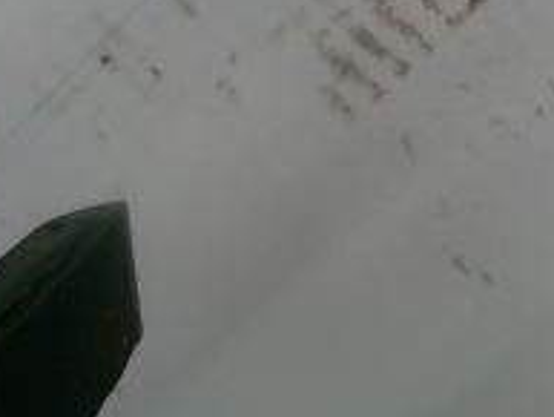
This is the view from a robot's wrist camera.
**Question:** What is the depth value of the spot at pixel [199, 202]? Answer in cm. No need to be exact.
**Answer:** About 22 cm.

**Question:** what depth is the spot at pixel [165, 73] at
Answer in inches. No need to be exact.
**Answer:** 8 in.

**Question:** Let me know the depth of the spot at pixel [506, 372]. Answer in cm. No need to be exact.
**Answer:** Depth: 23 cm.

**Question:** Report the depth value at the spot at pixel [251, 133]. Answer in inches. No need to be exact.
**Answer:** Its depth is about 8 in.

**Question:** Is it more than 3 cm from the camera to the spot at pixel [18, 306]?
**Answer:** Yes

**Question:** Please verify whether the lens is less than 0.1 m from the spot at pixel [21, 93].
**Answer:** No

